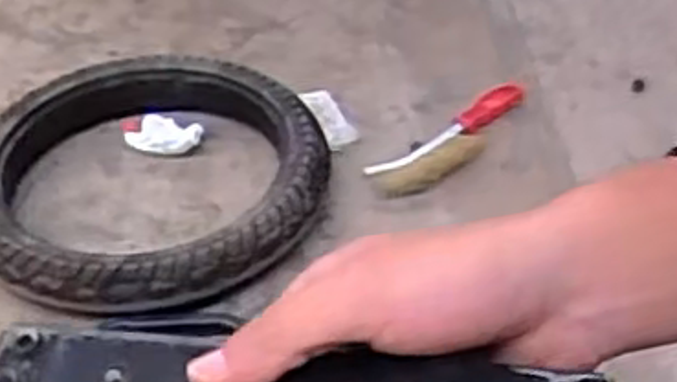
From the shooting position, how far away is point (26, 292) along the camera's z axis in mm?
1010

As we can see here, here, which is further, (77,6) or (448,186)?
(77,6)

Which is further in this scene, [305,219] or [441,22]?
[441,22]

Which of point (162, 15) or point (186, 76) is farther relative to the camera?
point (162, 15)

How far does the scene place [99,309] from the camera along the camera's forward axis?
0.998m

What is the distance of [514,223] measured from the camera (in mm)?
357

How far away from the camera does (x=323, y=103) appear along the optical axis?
127.3 cm

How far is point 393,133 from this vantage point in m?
1.229

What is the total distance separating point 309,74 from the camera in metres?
1.328

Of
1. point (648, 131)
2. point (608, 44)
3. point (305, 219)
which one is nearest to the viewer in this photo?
point (305, 219)

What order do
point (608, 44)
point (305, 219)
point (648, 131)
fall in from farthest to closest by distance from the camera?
point (608, 44)
point (648, 131)
point (305, 219)

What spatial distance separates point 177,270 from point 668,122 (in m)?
0.576

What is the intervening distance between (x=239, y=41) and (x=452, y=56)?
259mm

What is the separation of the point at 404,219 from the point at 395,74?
24.6cm

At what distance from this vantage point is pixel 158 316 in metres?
1.007

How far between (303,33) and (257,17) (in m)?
0.067

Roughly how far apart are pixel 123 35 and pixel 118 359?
1.065 m

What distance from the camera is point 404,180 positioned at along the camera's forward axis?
1162mm

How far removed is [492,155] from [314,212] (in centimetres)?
22.2

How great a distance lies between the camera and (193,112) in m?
1.238

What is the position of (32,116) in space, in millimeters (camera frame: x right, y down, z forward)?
(-316, -77, 1182)

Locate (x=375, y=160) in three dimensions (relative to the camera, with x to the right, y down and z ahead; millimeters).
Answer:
(39, -32, 1179)

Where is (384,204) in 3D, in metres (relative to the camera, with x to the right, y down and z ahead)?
(0.047, 0.014, 1.146)
